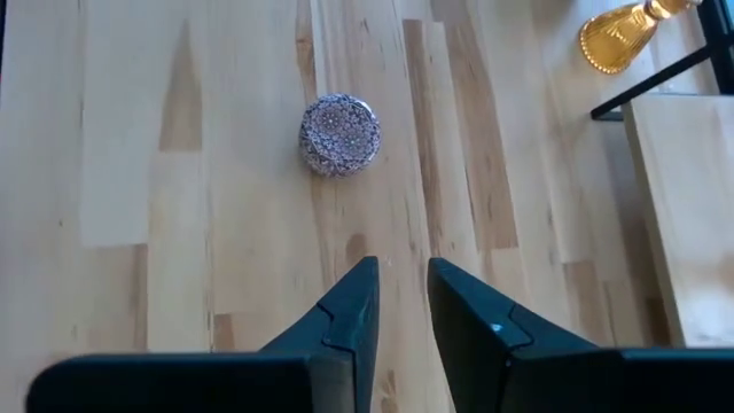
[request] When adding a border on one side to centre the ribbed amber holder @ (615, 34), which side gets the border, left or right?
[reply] right
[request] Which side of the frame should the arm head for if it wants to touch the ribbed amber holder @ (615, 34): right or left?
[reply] right
